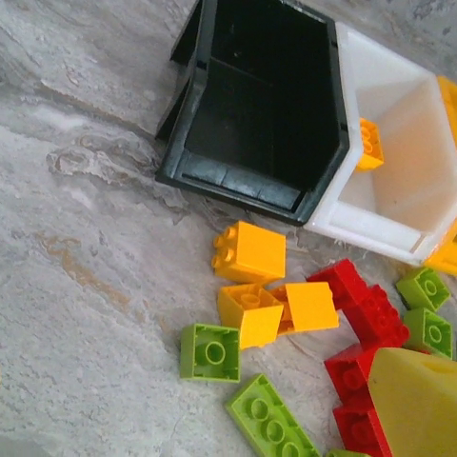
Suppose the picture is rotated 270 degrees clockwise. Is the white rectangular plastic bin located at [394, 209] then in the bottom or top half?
Top

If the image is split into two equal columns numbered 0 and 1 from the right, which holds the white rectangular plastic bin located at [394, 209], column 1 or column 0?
Column 0

